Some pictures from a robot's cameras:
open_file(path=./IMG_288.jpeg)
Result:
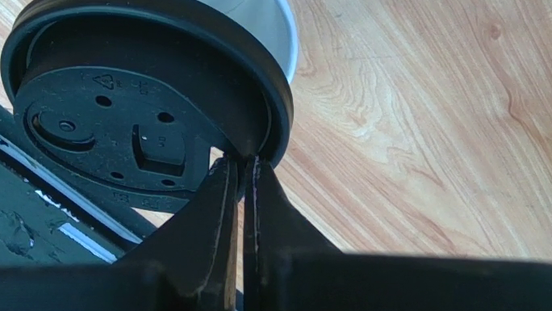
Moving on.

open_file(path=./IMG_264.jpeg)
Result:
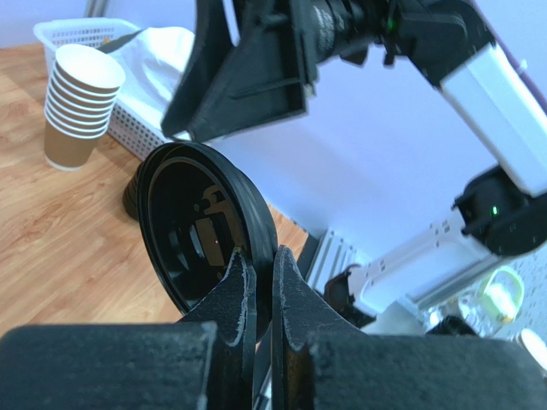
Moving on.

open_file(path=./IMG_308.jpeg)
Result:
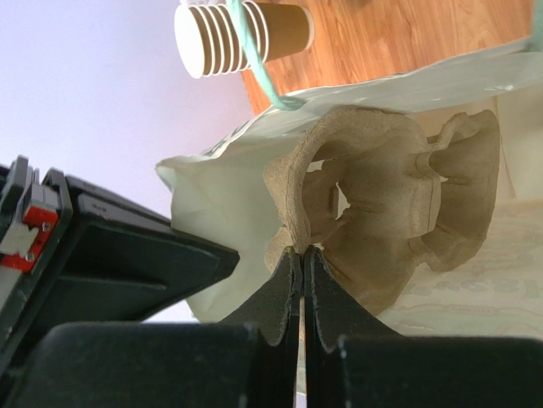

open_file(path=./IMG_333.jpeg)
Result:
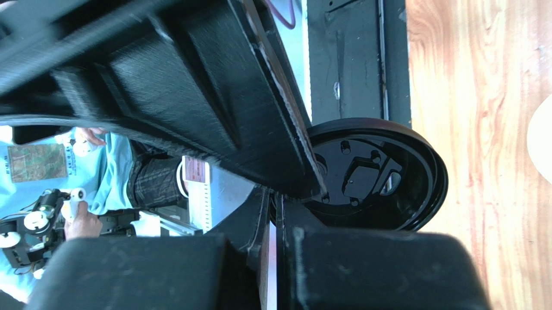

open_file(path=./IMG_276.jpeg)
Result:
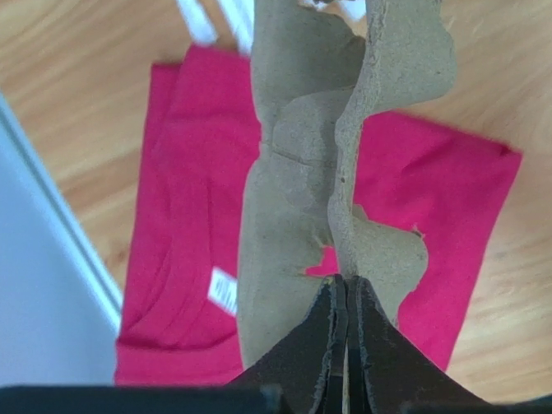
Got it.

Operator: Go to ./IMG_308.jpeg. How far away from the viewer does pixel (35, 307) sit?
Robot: 12.9 cm
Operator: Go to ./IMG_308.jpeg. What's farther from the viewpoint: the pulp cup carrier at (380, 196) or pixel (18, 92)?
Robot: pixel (18, 92)
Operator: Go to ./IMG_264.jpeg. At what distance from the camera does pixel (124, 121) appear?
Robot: 64.7 cm
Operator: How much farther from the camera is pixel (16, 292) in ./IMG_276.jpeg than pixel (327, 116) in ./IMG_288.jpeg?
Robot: 5.7 cm
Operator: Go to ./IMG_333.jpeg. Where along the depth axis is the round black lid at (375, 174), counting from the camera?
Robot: 15.1 cm
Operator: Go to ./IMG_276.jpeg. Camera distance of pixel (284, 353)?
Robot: 9.1 cm
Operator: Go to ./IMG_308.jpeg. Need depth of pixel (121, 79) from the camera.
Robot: 70.8 cm
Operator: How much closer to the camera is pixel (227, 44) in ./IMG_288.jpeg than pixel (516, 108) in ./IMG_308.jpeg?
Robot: 19.4 cm
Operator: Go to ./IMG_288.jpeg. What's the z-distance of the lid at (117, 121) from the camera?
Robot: 13.9 cm
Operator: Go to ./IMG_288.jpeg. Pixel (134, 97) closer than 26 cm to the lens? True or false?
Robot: true
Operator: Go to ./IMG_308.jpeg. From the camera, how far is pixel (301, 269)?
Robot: 11.4 cm
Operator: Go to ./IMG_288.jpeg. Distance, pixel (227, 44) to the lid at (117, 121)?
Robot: 3.8 cm
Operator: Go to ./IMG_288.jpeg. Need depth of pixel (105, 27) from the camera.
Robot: 12.5 cm
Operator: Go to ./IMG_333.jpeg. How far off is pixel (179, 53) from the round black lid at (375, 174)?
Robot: 11.7 cm
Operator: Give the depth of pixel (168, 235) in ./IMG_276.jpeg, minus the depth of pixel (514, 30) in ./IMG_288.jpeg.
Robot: 7.3 cm
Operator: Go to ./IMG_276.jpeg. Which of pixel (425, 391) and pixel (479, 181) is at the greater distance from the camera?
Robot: pixel (479, 181)
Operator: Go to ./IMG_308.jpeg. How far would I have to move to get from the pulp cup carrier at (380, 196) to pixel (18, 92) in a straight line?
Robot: 68.6 cm
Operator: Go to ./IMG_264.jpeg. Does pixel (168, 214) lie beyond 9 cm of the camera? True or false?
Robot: true
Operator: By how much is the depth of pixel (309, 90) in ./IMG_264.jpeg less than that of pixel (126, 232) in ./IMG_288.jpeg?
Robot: 13.1 cm
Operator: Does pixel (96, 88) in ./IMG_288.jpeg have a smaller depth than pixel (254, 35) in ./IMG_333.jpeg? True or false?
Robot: false
